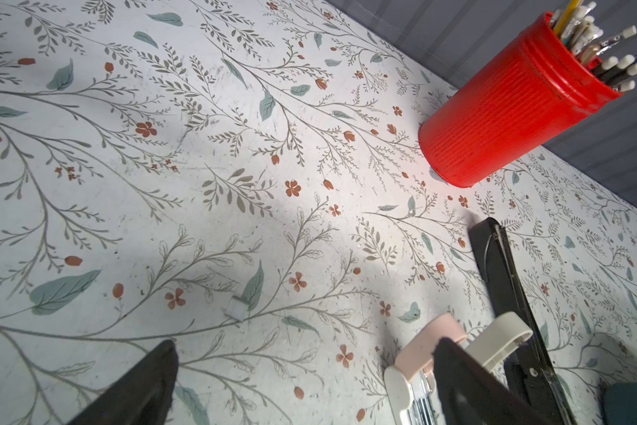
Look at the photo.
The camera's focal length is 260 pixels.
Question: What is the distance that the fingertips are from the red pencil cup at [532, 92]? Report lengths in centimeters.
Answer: 30 cm

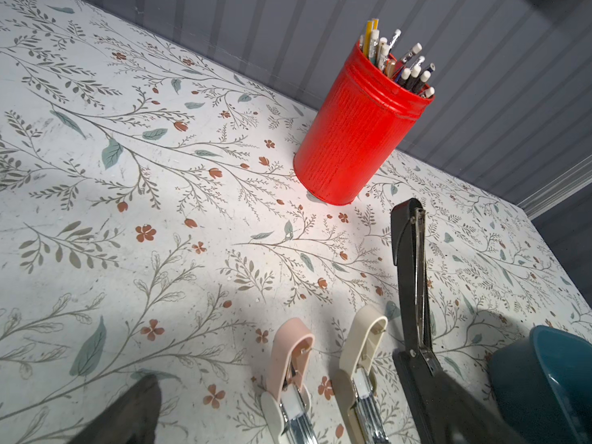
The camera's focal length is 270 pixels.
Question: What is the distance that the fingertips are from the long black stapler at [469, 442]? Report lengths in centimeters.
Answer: 5 cm

